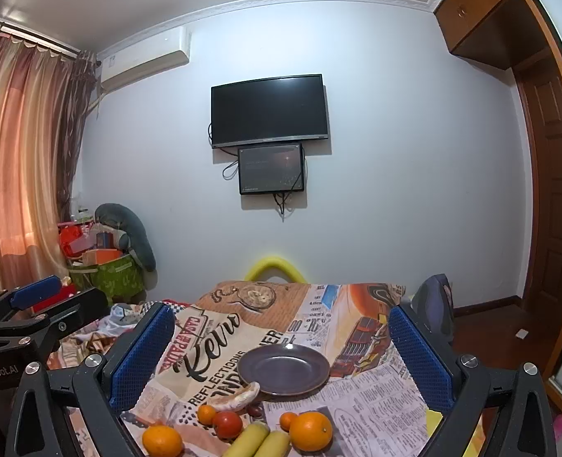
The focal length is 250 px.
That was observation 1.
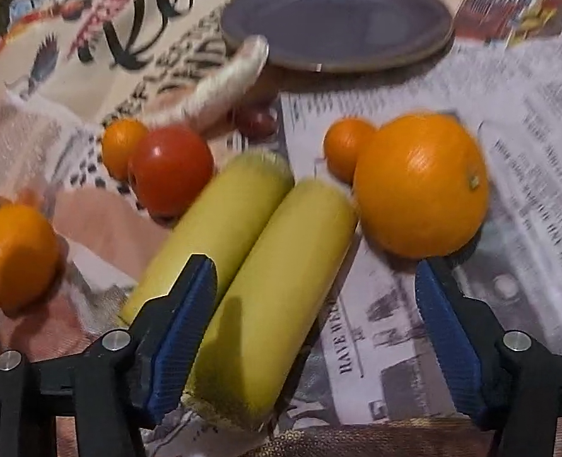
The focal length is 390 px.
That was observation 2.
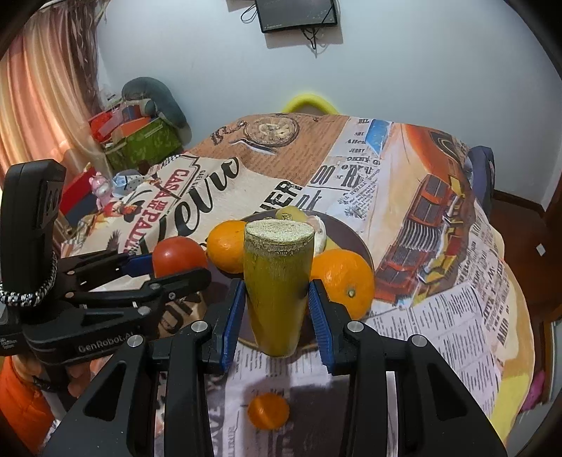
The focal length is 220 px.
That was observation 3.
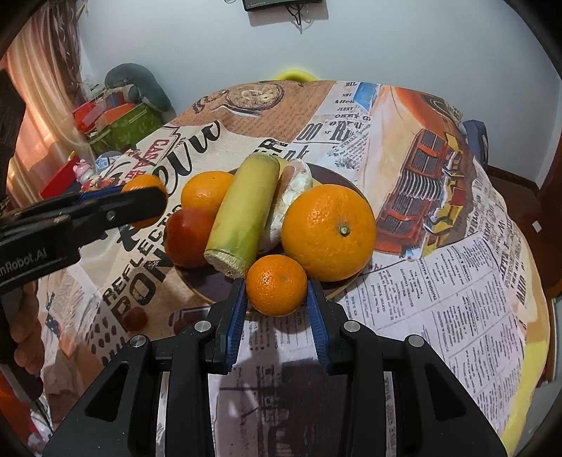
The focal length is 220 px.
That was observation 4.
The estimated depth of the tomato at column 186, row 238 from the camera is 15.1cm.
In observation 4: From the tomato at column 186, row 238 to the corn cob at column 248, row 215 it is 4.9cm.
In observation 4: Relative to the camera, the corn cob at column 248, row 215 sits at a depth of 15.1cm.
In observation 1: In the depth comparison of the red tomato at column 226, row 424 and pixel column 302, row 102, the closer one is the red tomato at column 226, row 424.
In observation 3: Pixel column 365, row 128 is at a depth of 42.9cm.
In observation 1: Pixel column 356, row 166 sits 151.1cm from the camera.
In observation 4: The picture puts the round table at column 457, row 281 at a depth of 13.6cm.
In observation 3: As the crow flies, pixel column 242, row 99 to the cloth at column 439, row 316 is 140.6cm.
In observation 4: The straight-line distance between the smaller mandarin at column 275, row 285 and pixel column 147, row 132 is 159.4cm.
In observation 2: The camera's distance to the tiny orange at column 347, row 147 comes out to 19.5cm.
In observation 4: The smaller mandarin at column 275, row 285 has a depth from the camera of 10.6cm.
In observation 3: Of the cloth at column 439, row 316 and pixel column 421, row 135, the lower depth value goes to the cloth at column 439, row 316.
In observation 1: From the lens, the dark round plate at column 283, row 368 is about 49.3cm away.
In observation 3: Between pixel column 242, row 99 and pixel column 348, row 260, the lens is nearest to pixel column 348, row 260.
